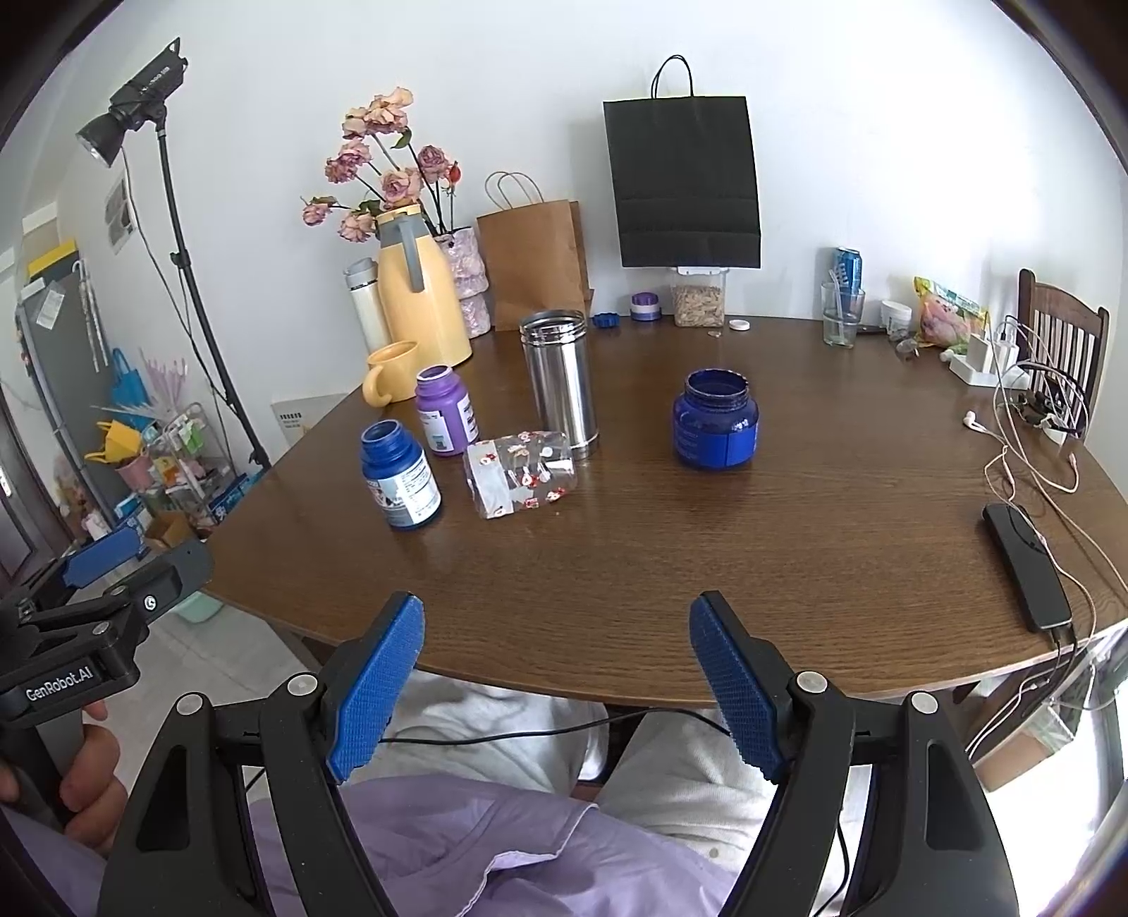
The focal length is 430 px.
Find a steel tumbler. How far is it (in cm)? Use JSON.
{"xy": [554, 338], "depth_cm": 38.5}
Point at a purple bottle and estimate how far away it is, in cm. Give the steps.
Location: (444, 409)
Opposite edges: (420, 417), (470, 403)
Size in pixels = sqrt((470 - 420)^2 + (417 - 403)^2) = 52 px
Actual size: about 6.0 cm
Depth = focal length * actual size / size in pixels = 430 * 6.0 / 52 = 49.6 cm
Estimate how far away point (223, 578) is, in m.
0.377
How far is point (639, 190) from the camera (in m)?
0.615
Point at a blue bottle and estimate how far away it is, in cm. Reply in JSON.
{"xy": [714, 412], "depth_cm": 37.7}
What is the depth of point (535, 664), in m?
0.276
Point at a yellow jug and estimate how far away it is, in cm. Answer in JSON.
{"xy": [413, 278], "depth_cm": 61.5}
